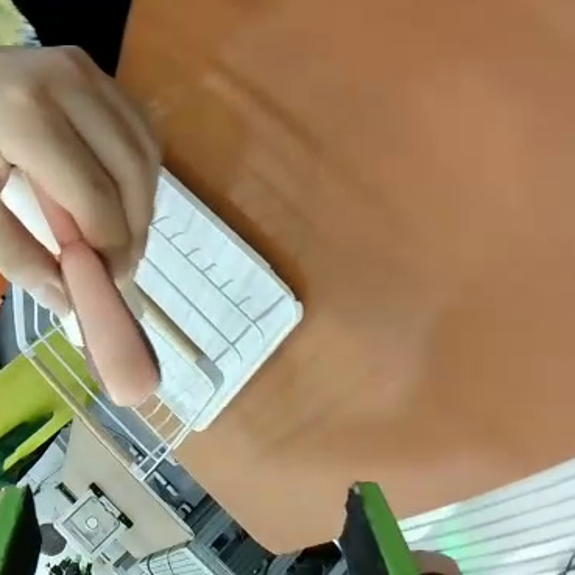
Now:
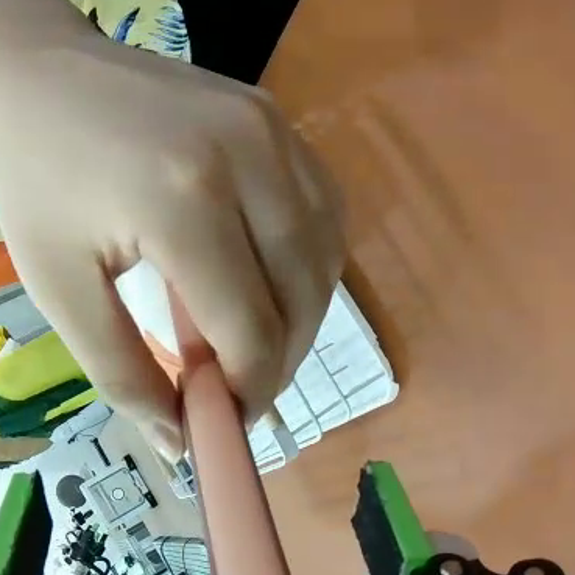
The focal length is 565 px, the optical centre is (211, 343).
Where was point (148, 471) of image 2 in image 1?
[116, 493]
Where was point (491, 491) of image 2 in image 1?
[410, 376]
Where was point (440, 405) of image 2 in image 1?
[341, 311]
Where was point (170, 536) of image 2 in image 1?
[154, 553]
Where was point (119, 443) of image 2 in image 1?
[81, 475]
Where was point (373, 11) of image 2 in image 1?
out of view
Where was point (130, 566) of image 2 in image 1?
out of view
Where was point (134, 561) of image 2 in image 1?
out of view
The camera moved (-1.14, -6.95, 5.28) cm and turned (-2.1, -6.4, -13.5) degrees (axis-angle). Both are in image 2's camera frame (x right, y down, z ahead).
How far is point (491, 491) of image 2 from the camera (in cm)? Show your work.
Same point in image 1: (410, 376)
Lens distortion: too large to triangulate
Depth ≈ 45.9 cm
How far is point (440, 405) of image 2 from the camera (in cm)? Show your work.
Same point in image 1: (341, 311)
Lens distortion: too large to triangulate
Depth ≈ 47.9 cm
